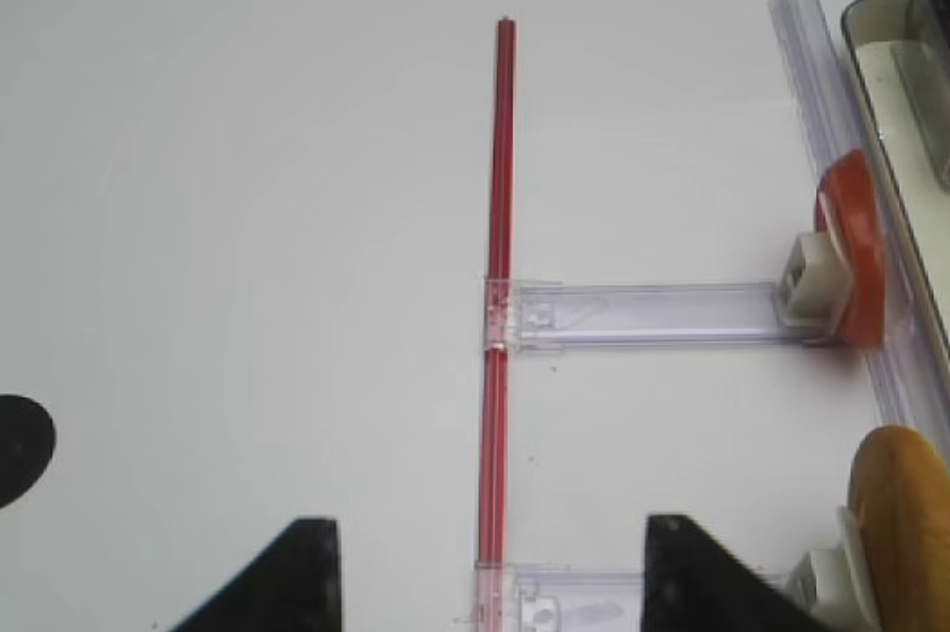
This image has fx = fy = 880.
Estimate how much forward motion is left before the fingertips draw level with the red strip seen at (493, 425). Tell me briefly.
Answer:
Something like 24.2 cm.
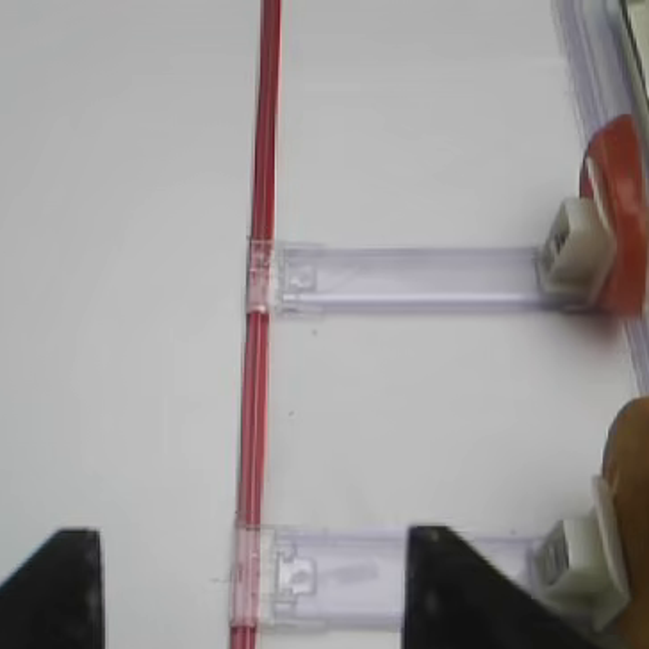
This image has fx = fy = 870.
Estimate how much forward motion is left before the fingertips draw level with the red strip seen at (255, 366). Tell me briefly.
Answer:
Something like 25.7 cm.
